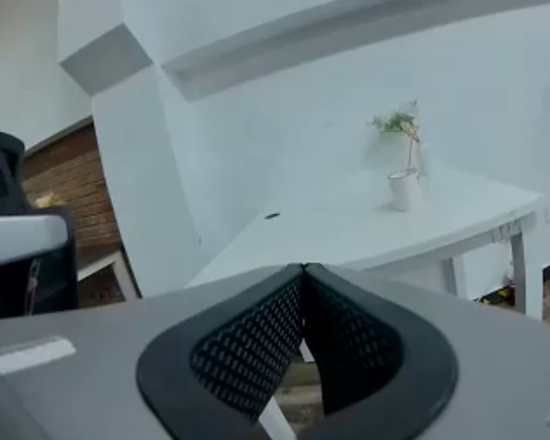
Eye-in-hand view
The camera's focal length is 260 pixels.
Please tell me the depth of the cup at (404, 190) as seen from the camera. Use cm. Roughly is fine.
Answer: Roughly 60 cm.
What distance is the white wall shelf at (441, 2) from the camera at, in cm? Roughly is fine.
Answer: About 70 cm from the camera.
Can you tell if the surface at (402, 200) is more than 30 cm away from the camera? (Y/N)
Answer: Y
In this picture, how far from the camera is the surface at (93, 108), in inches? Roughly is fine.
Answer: Maybe 40 in.
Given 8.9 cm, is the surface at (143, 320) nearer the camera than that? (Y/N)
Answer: Y
